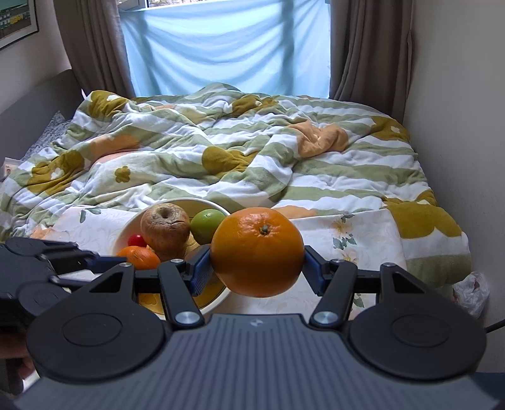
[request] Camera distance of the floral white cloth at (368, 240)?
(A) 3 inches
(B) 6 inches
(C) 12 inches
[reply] C
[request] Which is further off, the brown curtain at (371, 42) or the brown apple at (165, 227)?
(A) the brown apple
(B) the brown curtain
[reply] B
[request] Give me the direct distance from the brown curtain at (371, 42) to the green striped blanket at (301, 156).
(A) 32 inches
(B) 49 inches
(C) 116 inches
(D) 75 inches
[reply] A
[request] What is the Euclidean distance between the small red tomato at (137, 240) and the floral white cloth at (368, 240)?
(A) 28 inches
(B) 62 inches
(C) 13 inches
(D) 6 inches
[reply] C
